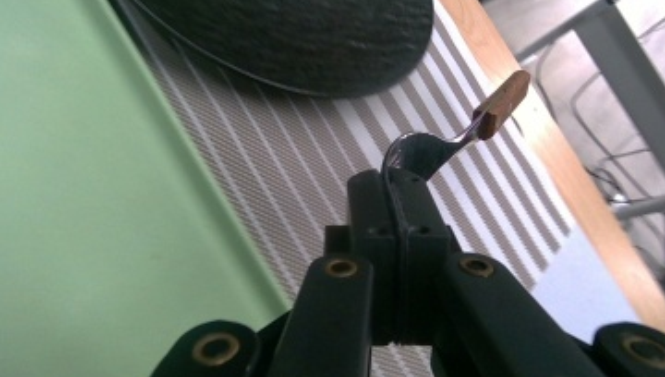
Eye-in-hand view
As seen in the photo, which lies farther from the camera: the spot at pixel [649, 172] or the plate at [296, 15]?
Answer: the spot at pixel [649, 172]
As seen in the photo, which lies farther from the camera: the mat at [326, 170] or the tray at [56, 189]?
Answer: the mat
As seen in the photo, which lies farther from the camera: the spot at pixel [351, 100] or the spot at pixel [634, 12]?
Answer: the spot at pixel [634, 12]
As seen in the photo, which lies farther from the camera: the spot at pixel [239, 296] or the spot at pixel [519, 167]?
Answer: the spot at pixel [519, 167]
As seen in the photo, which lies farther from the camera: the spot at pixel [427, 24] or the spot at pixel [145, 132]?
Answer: the spot at pixel [427, 24]
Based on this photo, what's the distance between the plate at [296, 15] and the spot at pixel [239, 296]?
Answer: 14.9 centimeters
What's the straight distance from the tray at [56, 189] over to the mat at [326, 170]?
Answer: 11.3 centimeters
